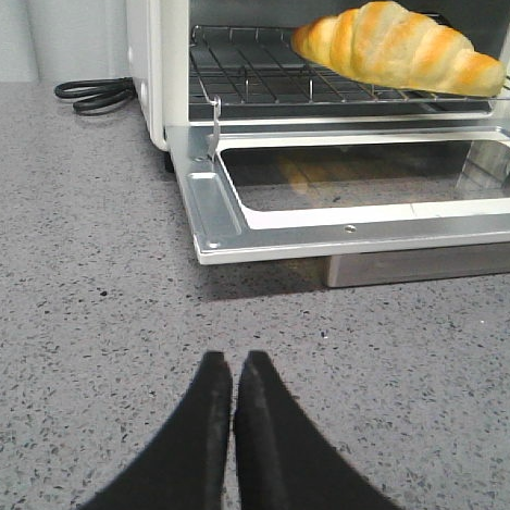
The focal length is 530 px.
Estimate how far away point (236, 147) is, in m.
0.37
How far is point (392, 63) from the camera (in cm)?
36.6
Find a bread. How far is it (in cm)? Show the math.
Position in the image: (380, 42)
Edge pixels: (301, 26), (503, 66)
Apparent size = √((503 - 301)² + (66 - 26)²) = 206 px
Real size ≈ 14.8 cm
Depth = focal length · real size / apparent size = 530 · 14.8 / 206 = 38.1 cm
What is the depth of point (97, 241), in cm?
33.4
